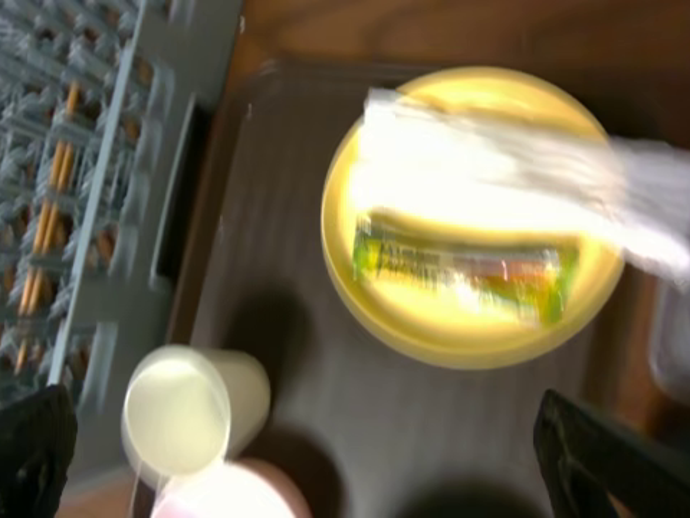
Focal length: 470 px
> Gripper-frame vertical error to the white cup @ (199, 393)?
The gripper's vertical error to the white cup @ (199, 393), expressed in its own frame, is 13.2 cm down.
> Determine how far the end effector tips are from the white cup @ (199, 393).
The gap from the gripper tips to the white cup @ (199, 393) is around 21.9 cm.
